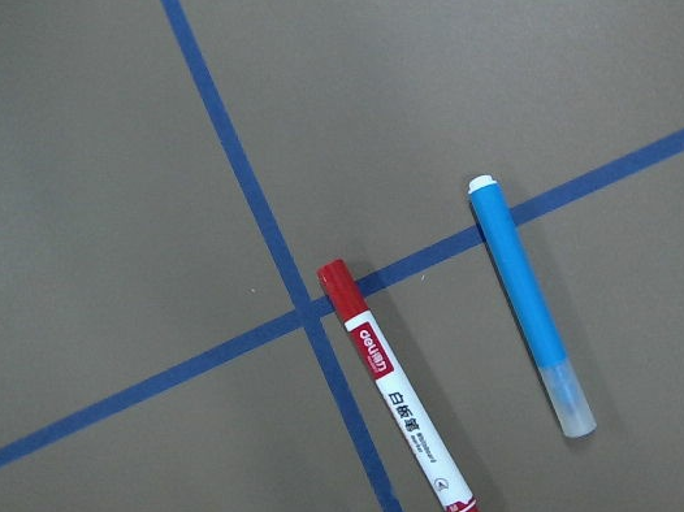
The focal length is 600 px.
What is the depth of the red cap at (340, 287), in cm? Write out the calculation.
Actual size ≈ 2.9 cm
Edge pixels: (328, 264), (355, 315)
Apparent size = √((355 − 328)² + (315 − 264)²) = 58 px
Depth = focal length × actual size ÷ apparent size = 600 × 2.9 ÷ 58 = 30.0 cm
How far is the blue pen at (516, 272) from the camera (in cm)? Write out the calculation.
Actual size ≈ 13.3 cm
Edge pixels: (477, 177), (582, 434)
Apparent size = √((582 − 477)² + (434 − 177)²) = 278 px
Depth = focal length × actual size ÷ apparent size = 600 × 13.3 ÷ 278 = 28.7 cm
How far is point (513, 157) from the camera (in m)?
0.30
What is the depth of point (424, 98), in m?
0.31
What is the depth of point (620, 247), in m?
0.29
